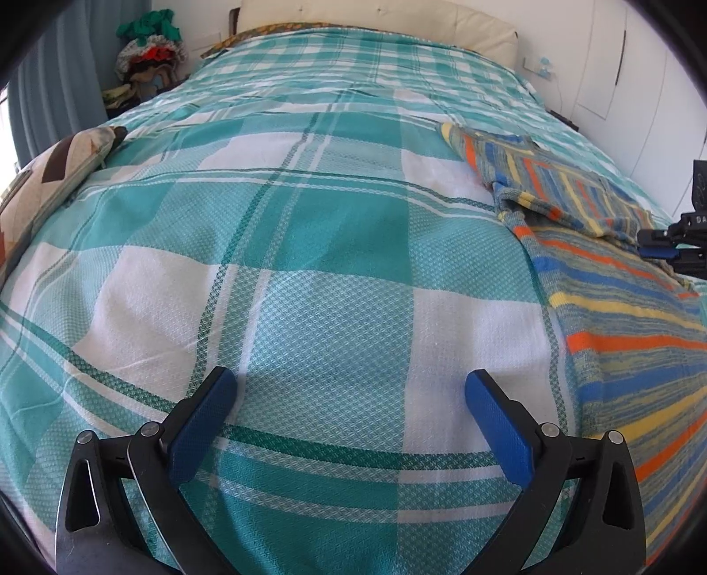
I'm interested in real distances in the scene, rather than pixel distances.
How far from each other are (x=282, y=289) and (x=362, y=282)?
0.113 feet

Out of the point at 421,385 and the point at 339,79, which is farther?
the point at 339,79

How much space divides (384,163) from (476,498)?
0.715 ft

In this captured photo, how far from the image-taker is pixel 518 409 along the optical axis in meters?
0.07

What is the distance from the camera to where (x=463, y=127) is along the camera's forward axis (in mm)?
281

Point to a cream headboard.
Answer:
[376,17]

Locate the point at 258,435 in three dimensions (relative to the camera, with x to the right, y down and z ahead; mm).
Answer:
(-30, 47, 78)

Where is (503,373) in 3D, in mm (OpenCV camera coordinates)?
(63, 33, 95)

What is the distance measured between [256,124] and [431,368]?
288mm

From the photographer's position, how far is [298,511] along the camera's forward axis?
2.56 inches

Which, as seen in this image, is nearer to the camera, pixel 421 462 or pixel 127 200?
pixel 421 462

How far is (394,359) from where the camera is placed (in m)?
0.10

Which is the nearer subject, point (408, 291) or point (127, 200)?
point (408, 291)

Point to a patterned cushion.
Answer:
[48, 176]

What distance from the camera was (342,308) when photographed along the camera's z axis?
0.11 m

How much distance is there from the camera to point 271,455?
0.246ft

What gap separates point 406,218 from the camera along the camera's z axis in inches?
6.00

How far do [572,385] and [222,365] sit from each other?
0.15 m

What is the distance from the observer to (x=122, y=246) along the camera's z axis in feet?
0.41
